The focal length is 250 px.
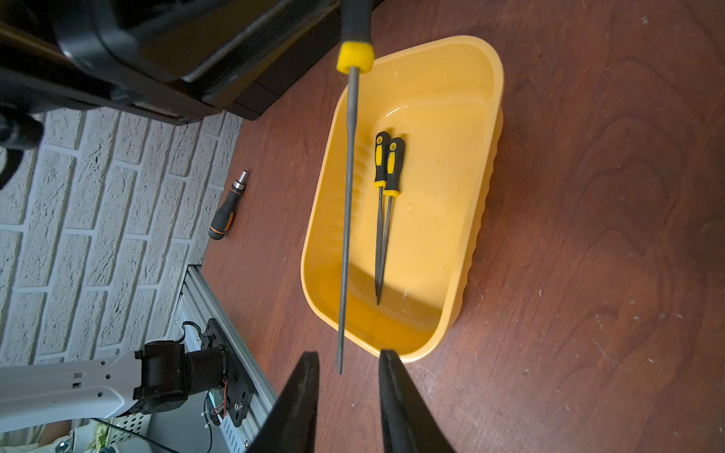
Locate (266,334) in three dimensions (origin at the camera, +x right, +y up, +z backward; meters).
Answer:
(-0.137, -0.169, -0.413)

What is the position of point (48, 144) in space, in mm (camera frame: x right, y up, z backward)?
(-540, 130, -454)

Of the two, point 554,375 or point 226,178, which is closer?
point 554,375

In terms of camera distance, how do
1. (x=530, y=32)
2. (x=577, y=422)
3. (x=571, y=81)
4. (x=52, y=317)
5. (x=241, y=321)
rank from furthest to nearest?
(x=52, y=317) → (x=241, y=321) → (x=530, y=32) → (x=571, y=81) → (x=577, y=422)

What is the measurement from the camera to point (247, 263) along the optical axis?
0.49 m

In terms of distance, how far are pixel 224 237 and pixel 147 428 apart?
0.52 meters

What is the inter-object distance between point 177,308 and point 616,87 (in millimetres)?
882

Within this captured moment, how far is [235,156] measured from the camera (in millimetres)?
599

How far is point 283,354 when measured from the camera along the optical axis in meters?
0.38

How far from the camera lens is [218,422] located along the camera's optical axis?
453mm

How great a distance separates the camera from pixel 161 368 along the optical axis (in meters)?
0.37

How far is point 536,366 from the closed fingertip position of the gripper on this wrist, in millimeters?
170

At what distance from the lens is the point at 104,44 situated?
0.07m

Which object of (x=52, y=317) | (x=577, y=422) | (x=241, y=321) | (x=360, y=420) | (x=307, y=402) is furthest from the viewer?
(x=52, y=317)

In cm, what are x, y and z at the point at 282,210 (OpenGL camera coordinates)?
(-11.7, 1.9, -43.6)

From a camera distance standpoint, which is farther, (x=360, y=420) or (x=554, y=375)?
(x=360, y=420)

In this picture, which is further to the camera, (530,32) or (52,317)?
(52,317)

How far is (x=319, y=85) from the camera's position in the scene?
415mm

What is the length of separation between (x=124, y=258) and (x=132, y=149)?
23.2cm

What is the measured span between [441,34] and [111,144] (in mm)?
623

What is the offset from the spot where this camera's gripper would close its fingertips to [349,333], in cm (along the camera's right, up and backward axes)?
(-0.1, -3.9, -12.4)

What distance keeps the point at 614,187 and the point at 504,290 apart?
0.320 feet

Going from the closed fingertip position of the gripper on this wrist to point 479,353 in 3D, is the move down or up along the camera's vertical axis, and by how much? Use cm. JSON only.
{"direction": "down", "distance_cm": 5.1}

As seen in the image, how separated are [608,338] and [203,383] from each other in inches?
20.52

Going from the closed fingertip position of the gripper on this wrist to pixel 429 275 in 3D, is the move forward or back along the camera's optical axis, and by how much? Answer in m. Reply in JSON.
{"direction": "forward", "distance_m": 0.150}

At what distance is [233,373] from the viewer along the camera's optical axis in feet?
1.43

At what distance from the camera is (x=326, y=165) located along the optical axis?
280 mm
